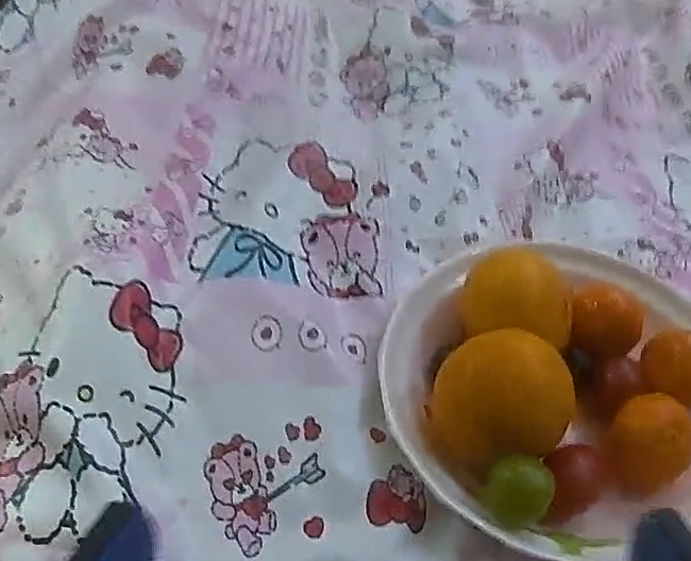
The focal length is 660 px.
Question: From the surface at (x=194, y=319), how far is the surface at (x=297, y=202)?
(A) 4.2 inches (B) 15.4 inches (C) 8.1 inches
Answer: (A)

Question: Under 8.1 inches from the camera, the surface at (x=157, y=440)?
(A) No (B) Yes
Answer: (A)

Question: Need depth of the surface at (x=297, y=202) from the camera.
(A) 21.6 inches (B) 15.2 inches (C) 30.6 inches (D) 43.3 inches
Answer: (B)

